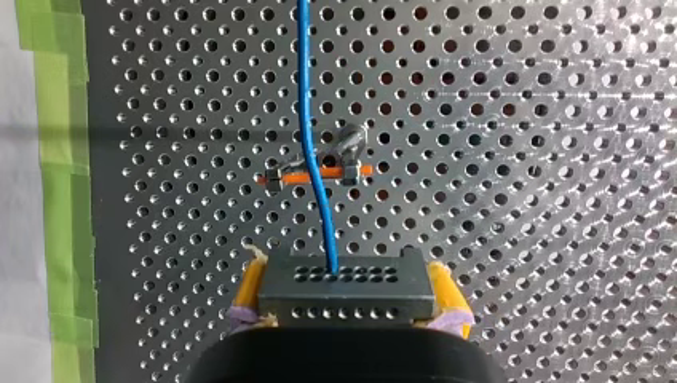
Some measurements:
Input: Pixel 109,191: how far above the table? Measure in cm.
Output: Approx. 0.0 centimeters
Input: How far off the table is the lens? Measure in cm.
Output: Approx. 32.6 centimeters
